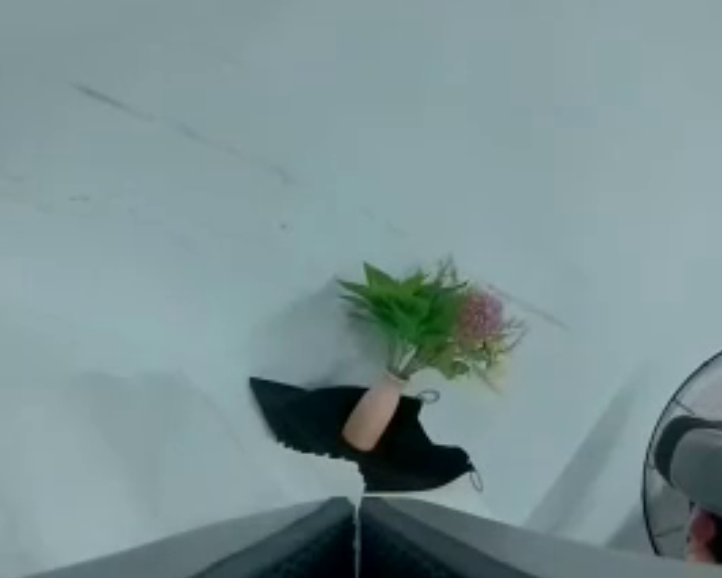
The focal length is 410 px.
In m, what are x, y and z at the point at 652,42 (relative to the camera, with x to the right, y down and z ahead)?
(0.623, -0.525, 0.698)

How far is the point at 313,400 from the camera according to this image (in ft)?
2.008

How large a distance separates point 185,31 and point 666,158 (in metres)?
1.017

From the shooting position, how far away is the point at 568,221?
2.522 feet

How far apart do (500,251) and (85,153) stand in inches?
26.41

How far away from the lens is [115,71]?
1.369 ft

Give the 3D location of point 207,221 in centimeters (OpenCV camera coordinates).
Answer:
(-20.6, -9.3, 52.8)

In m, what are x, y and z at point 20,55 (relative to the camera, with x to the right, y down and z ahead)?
(-0.403, -0.283, 0.363)

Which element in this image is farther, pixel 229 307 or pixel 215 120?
pixel 229 307

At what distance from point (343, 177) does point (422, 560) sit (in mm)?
547

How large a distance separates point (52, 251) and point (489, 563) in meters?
0.590

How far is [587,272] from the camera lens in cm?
84.2

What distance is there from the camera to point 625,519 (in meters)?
1.614

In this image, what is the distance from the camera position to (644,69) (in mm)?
713

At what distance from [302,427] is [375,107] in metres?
0.464

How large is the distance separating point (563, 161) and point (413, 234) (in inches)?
13.23

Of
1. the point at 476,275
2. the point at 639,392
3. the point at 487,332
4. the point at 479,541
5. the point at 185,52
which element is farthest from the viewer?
the point at 639,392

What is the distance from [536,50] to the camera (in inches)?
24.04

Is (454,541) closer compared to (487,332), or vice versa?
(454,541)

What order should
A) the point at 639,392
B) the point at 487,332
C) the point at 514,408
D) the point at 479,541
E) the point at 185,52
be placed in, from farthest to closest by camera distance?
the point at 639,392
the point at 514,408
the point at 487,332
the point at 185,52
the point at 479,541

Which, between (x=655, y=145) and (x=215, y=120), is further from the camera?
(x=655, y=145)

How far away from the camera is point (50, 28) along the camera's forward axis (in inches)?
14.41

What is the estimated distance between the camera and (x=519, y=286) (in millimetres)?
776
